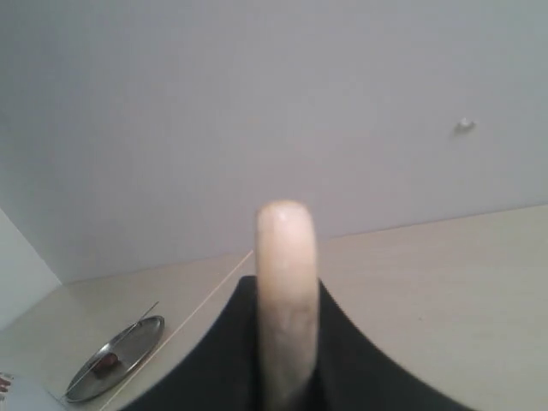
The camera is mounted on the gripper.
depth of point (432,276)
(Unit: cm) Say it as you would aloud.
Answer:
fifty centimetres
need distance point (446,288) to point (394,87)
(Unit: cm) Say it as you would aloud.
Answer:
twenty-five centimetres
distance from camera to point (394,87) in cm? Say it as you would aloud.
Answer:
fifty-four centimetres
i need the depth for point (446,288)
(Unit: cm) Say it as you would aloud.
Answer:
forty-seven centimetres
In this picture, how far from the camera is point (31,348) in cm? Say it as you would aloud.
Answer:
one hundred nineteen centimetres
